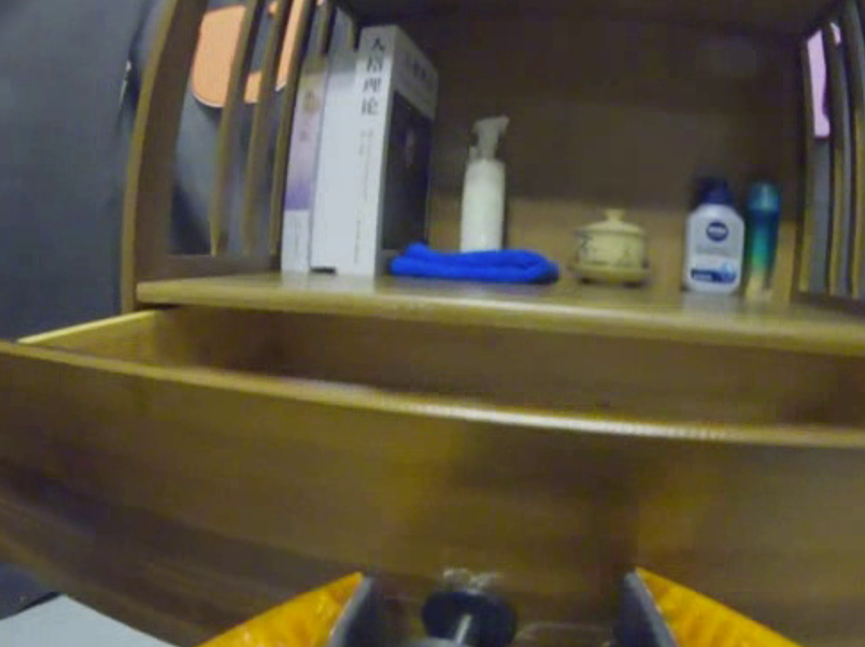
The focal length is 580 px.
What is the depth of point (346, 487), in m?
0.149
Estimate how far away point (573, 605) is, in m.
0.149
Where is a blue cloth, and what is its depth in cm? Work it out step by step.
Position in the image: (468, 266)
Opposite edges: (393, 260), (557, 269)
Apparent size = √((557 − 393)² + (269 − 260)²) = 164 px
True size ≈ 14.2 cm
Depth = focal length × true size / apparent size = 580 × 14.2 / 164 = 50.2 cm
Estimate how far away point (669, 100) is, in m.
0.568
